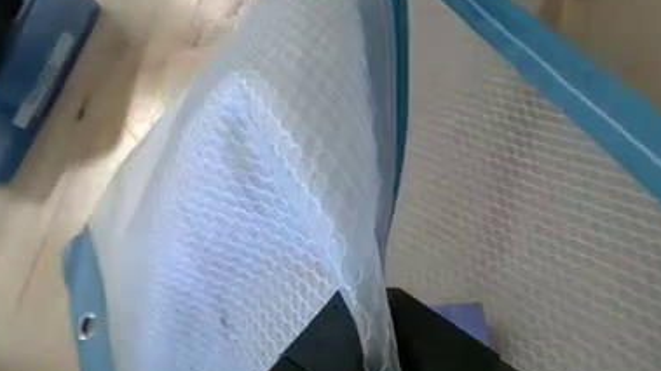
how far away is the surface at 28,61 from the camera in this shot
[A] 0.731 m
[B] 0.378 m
[B]
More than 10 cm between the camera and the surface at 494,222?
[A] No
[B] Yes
[B]
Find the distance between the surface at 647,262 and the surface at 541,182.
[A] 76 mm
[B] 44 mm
[B]
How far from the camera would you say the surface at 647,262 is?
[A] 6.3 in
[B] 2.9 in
[A]
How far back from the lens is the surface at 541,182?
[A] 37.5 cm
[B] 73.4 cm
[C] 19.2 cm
[C]
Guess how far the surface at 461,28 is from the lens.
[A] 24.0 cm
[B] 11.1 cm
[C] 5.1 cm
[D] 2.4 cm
[A]
